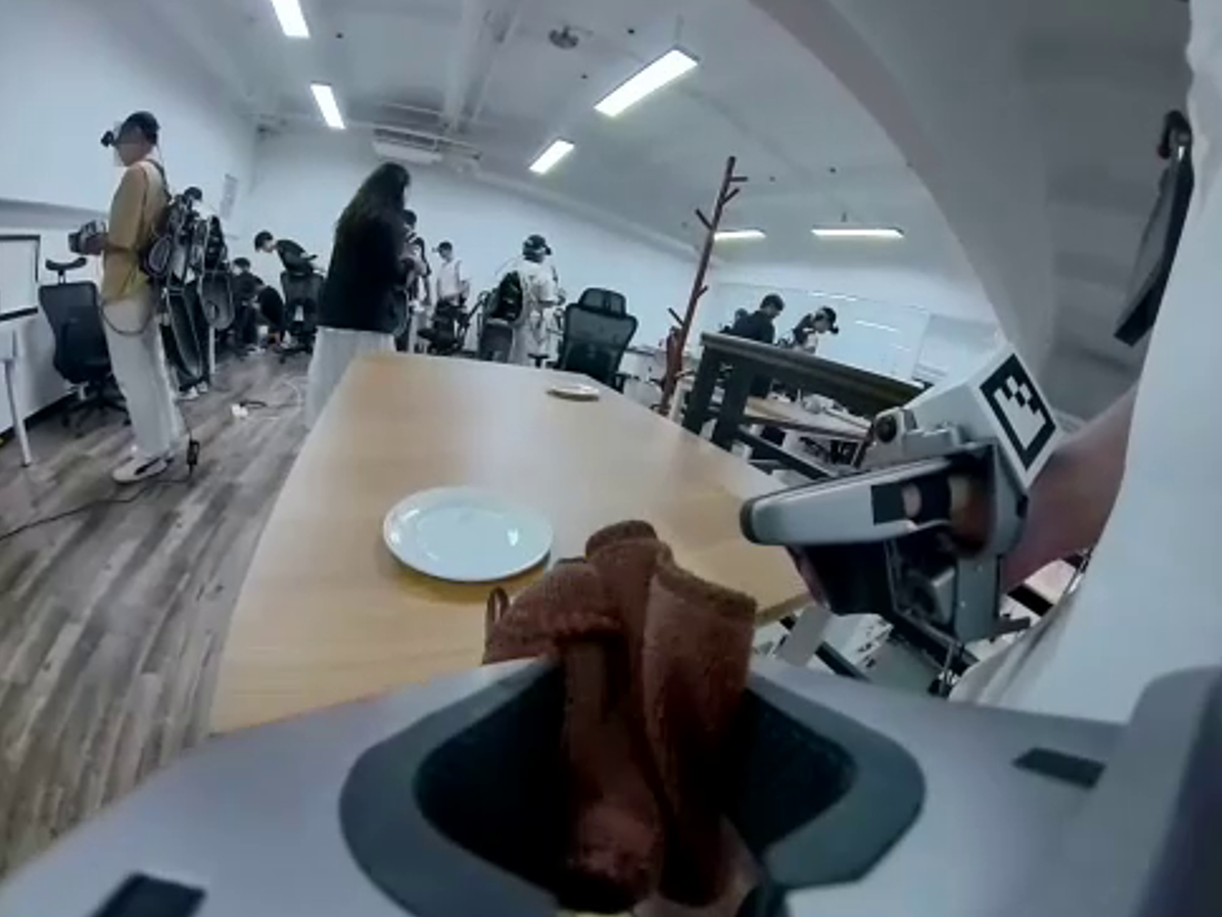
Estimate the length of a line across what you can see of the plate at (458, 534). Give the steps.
Actual size ≈ 14.4 cm
Edge pixels: (385, 534), (551, 534)
Size in pixels = 551 - 385 = 166 px
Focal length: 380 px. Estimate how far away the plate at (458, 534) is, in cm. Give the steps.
Distance from the camera = focal length × actual size / size in pixels = 380 × 14.4 / 166 = 33.0 cm
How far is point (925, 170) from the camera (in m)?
1.03
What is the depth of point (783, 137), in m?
2.72
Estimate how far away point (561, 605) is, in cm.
10.4
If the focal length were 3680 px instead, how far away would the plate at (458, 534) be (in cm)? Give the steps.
Distance from the camera = focal length × actual size / size in pixels = 3680 × 14.4 / 166 = 319.2 cm
